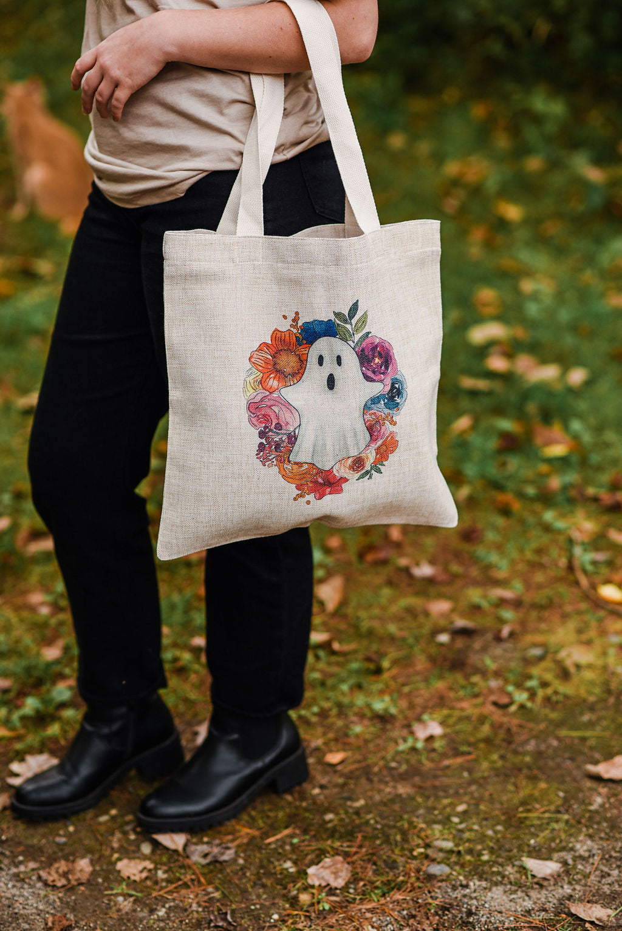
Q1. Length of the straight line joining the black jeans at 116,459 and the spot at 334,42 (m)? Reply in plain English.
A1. My estimate is 0.59 metres.

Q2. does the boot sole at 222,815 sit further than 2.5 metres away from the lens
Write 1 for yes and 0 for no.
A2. 0

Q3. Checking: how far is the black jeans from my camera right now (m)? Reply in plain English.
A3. It's 1.72 metres away.

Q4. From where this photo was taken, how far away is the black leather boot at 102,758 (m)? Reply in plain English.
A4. It's 1.87 metres away.

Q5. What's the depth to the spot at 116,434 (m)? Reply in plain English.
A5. I'd say 1.71 metres.

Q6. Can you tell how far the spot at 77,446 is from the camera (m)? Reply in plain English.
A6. The spot at 77,446 sits about 1.70 metres away.

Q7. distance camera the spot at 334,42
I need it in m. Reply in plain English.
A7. It's 1.53 metres away.

